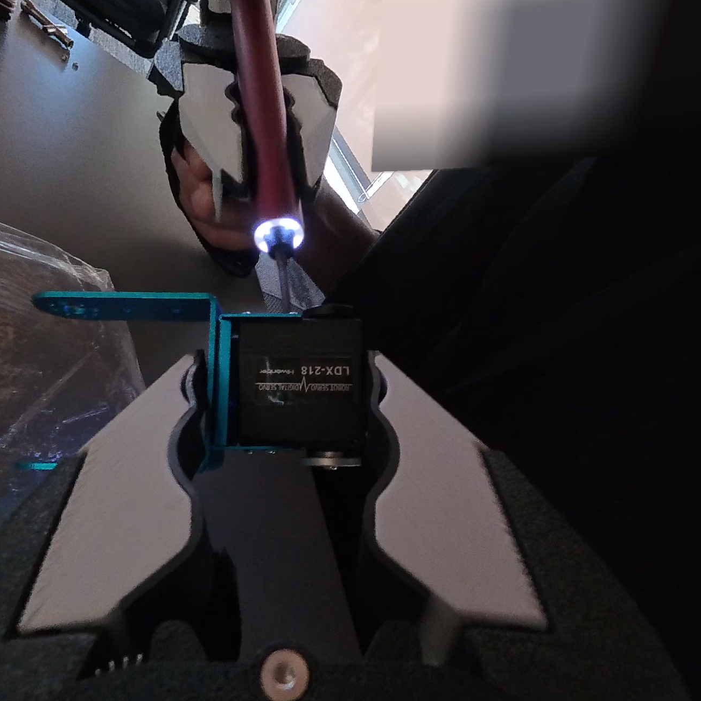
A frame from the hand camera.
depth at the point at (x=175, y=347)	9.6 inches
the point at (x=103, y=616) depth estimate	2.1 inches
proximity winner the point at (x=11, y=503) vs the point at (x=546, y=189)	The point at (x=11, y=503)
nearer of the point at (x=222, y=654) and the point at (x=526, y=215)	The point at (x=222, y=654)
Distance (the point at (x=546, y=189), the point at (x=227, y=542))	10.6 inches
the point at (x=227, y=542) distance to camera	7.3 inches
